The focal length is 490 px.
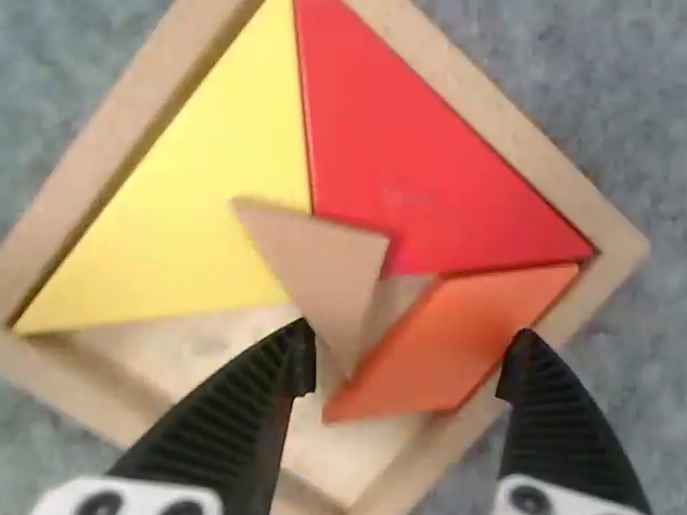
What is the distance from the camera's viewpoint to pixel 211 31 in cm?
10.2

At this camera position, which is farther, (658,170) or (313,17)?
(658,170)

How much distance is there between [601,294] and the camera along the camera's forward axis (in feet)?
0.409

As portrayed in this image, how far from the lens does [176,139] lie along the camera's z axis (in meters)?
0.107

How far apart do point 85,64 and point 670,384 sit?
178mm

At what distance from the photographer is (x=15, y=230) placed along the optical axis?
0.108m

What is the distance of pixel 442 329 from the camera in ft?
0.399

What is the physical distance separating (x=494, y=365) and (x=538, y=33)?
0.083 metres

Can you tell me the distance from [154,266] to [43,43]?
5.4 centimetres

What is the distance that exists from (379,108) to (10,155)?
85mm

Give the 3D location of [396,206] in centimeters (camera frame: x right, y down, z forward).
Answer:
(1.2, -1.2, 11.4)

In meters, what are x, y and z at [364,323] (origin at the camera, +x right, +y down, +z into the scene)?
(0.005, 0.017, 0.126)

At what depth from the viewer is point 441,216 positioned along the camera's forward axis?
0.115 meters

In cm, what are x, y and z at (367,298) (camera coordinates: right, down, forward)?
(0.6, 1.0, 11.5)

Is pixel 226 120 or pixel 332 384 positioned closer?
pixel 226 120

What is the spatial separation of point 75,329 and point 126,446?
32mm

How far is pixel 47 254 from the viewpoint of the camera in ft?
0.360

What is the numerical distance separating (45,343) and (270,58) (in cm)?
8.5

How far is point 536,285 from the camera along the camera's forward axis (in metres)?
0.121

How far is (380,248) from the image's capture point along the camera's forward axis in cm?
11.1

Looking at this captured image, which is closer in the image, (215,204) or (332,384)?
(215,204)
